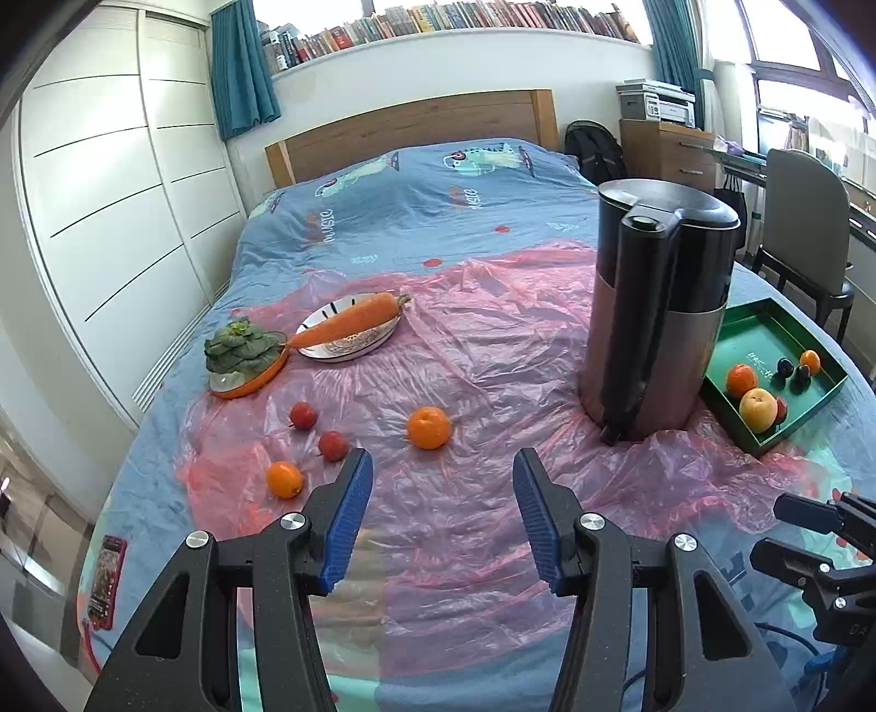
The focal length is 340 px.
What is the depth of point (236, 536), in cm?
28.5
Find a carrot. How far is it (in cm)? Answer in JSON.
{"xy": [381, 307], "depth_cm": 53.2}
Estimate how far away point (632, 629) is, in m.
0.166
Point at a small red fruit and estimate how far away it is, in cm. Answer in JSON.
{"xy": [302, 414], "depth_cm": 39.4}
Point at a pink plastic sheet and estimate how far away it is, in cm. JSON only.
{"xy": [442, 587], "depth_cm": 23.1}
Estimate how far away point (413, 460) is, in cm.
34.1
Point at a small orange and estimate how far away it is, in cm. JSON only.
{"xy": [430, 429], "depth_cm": 34.0}
